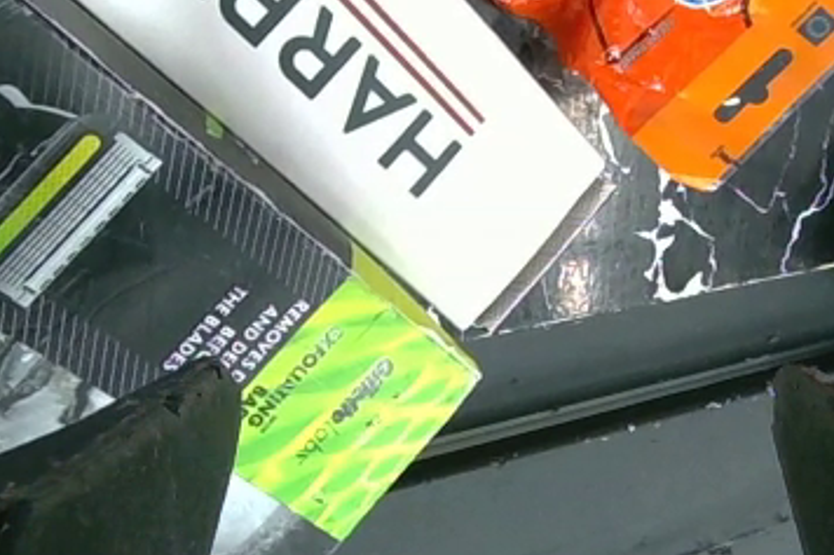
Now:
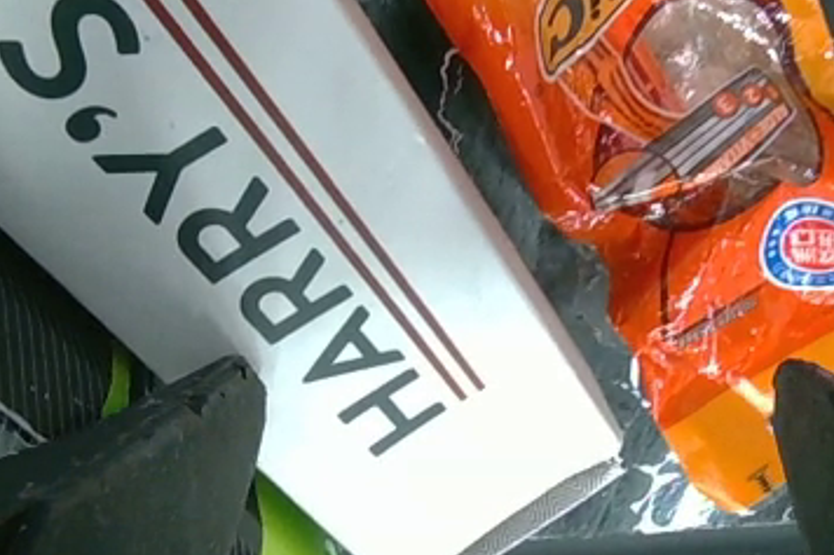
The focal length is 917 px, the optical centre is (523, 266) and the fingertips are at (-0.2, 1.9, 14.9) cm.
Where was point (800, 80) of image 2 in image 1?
out of view
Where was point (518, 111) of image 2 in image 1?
out of view
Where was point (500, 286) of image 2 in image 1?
[471, 24]
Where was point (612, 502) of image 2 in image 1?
[627, 272]
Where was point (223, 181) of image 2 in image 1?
out of view
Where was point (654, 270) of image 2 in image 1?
[586, 16]
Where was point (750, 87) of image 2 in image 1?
out of view
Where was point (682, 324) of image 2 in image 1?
[621, 46]
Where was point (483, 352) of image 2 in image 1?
[475, 88]
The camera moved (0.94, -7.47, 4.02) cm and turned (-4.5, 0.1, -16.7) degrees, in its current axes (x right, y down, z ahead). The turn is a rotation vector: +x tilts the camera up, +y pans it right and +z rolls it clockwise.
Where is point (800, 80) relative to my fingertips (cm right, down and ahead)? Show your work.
In image 1: out of view, so can't triangulate
Estimated depth ≈ 17.6 cm
Right of the camera = (x − centre x) × depth / focal length = (800 − 523) × 17.6 / 917 = 5.3 cm
Down from the camera = (y − centre y) × depth / focal length = (80 − 266) × 17.6 / 917 = -3.6 cm
Offset = (right, down, depth) − fingertips = (5.3, -3.6, 17.6) − (-0.2, 1.9, 14.9) = (5.5, -5.5, 2.7) cm
Would the fingertips close on that exact spot? no
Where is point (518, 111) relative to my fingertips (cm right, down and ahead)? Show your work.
In image 1: out of view, so can't triangulate
Estimated depth ≈ 15.8 cm
Right of the camera = (x − centre x) × depth / focal length = (518 − 523) × 15.8 / 917 = -0.1 cm
Down from the camera = (y − centre y) × depth / focal length = (111 − 266) × 15.8 / 917 = -2.7 cm
Offset = (right, down, depth) − fingertips = (-0.1, -2.7, 15.8) − (-0.2, 1.9, 14.9) = (0.1, -4.6, 0.9) cm
Would the fingertips close on that exact spot? no
